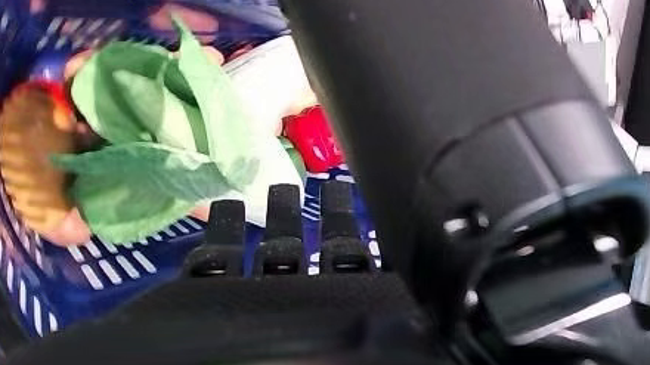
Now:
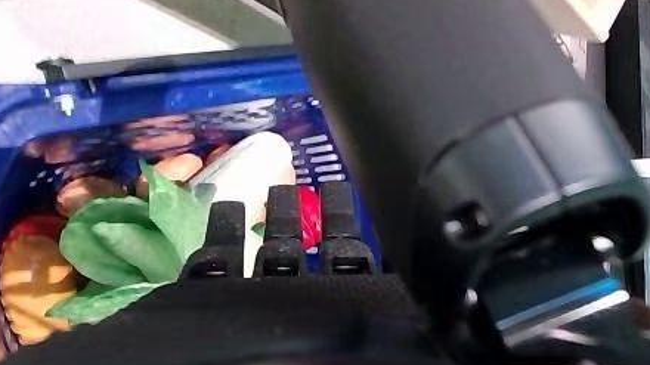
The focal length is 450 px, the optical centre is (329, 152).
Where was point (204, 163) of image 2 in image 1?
[227, 57]
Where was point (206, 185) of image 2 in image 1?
[229, 74]
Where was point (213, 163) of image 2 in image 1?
[238, 58]
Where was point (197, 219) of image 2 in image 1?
[224, 90]
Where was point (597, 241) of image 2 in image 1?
on the gripper
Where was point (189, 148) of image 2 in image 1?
[213, 37]
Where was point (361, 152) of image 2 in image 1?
on the gripper
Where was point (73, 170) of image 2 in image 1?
[87, 32]
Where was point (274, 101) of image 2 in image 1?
out of view
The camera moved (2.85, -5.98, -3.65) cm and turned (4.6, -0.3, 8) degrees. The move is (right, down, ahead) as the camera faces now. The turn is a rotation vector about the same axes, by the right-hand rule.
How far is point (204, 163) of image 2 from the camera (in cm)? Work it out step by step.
In image 1: (227, 57)
Lens distortion: small
Without the rotation = (227, 57) rotated by (-4.6, 0.3, -8) degrees = (221, 109)
Parallax in y = 109 - 163 = -54 px
Pixels from centre = 109 - 152 = -43 px
Depth = (focal length * move down - pixels from centre * move ahead) / parallax = (450 * (-5.98) - (-43) * (-3.65)) / (-54) = (-2691 - 156.95) / (-54) = -2847.95 / (-54) = 52.7 cm
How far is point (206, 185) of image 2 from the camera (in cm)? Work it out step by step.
In image 1: (229, 74)
Lens distortion: small
Without the rotation = (229, 74) rotated by (-4.6, 0.3, -8) degrees = (225, 125)
Parallax in y = 125 - 185 = -60 px
Pixels from centre = 125 - 152 = -27 px
Depth = (focal length * move down - pixels from centre * move ahead) / parallax = (450 * (-5.98) - (-27) * (-3.65)) / (-60) = (-2691 - 98.55) / (-60) = -2789.55 / (-60) = 46.5 cm
